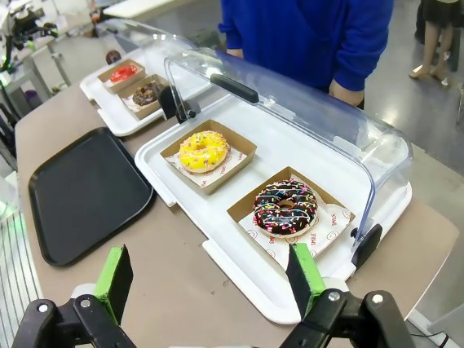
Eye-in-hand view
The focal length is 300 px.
Input: How wide should I open the fingers to get around the dark sprinkled donut seen at (x=286, y=207)?
[A] 9 cm [B] 15 cm
Output: [A]
Input: Estimate how far from the lens the yellow donut seen at (x=203, y=151) is.
[A] 53 cm [B] 117 cm
Output: [A]
Input: Checking: how far is the black tray from my camera right now?
[A] 59 cm [B] 127 cm
Output: [A]
Input: Not the length, the width: how wide is the yellow donut seen at (x=203, y=151)?
[A] 19 cm [B] 2 cm [C] 9 cm [D] 4 cm
Output: [C]
